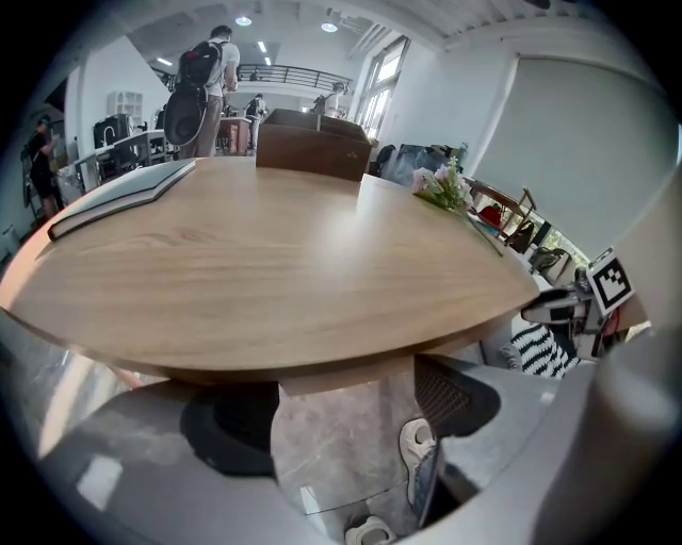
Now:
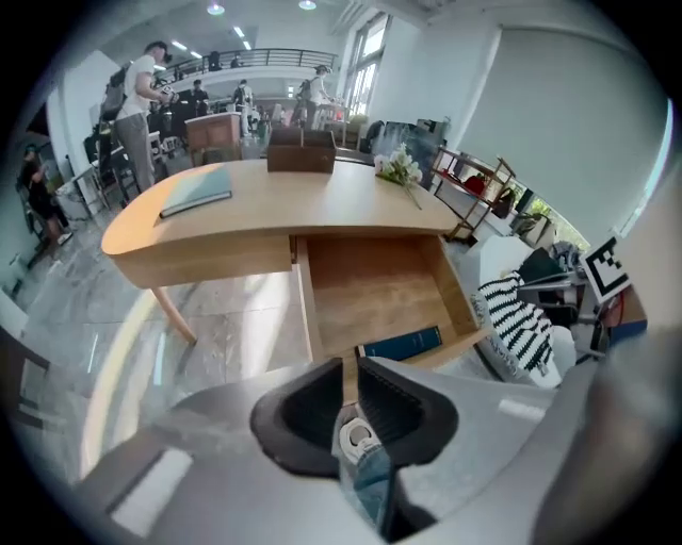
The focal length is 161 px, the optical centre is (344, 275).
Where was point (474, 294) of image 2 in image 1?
[508, 348]
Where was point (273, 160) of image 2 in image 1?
[268, 148]
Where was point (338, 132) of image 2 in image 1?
hidden
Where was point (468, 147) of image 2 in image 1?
[483, 175]
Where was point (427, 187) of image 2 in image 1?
hidden
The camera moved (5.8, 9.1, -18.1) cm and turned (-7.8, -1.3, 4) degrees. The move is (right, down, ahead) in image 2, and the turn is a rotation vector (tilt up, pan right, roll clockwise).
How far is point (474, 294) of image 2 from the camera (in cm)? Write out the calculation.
Same point in image 1: (508, 348)
Lens distortion: too large to triangulate
Depth ~ 63.6 cm
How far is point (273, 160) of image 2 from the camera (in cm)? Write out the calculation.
Same point in image 1: (268, 148)
Lens distortion: too large to triangulate
Depth ~ 35.9 cm
